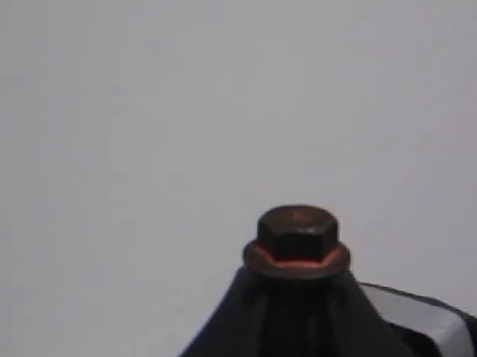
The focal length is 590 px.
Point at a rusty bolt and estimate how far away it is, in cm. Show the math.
Location: (296, 243)
Edges: (257, 233), (338, 233)
Span in the image = 338 - 257 = 81 px
True span ≈ 1.5 cm
Distance from the camera = focal length * true span / span in the image = 590 * 1.5 / 81 = 10.9 cm
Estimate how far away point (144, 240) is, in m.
0.671
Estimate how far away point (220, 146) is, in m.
0.638
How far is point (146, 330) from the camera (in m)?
0.684
